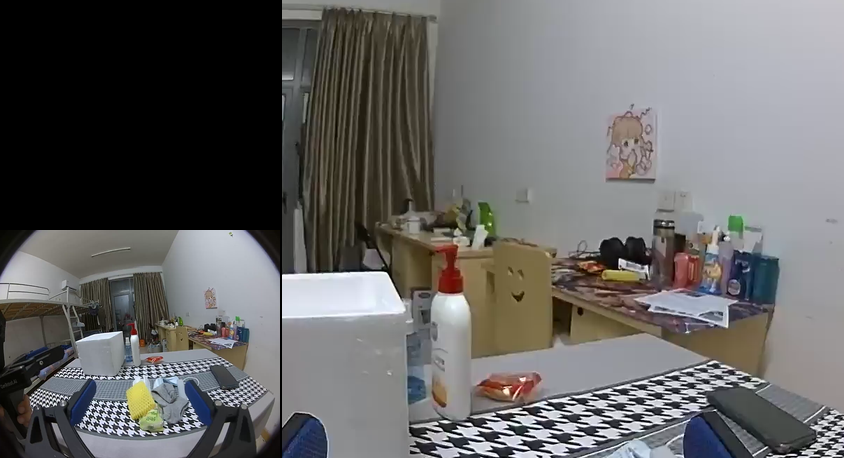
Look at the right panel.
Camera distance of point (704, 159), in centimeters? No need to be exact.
151

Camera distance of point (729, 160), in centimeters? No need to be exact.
142

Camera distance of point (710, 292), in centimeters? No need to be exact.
130

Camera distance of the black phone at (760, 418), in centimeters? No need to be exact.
46

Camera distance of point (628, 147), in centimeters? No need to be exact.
182

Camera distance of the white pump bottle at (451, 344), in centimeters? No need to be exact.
43

